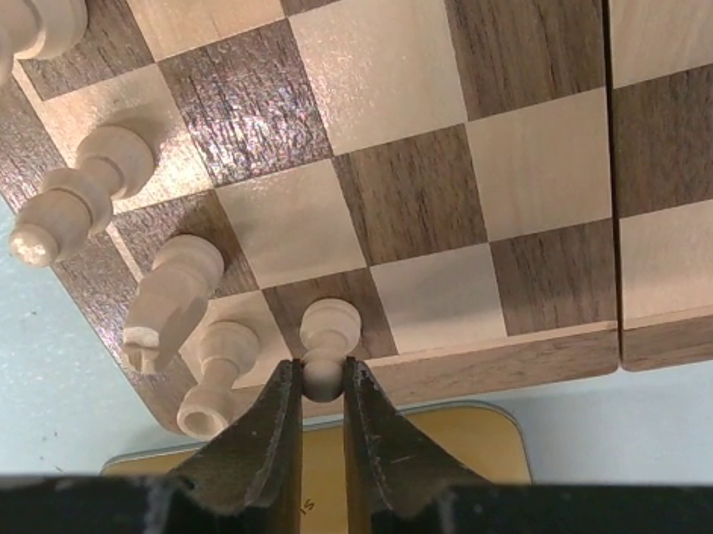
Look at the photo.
Is pixel (271, 214) out past 20 cm from the camera? (Y/N)
N
Can you tell how far pixel (636, 155) is from the camera? Tell me briefly.
The camera is 13 cm from pixel (636, 155).
Does pixel (579, 456) or pixel (347, 315) sit farther from the camera? Tell me briefly.
It's pixel (579, 456).
depth from camera for pixel (414, 329)
Tell me briefly.
Looks like 16 cm.
Find the distance between pixel (183, 437) and the camera. Tell me briefly.
It's about 23 cm away.
How far from the camera would you say pixel (519, 59) is? Tell me briefly.
Somewhere near 12 cm.
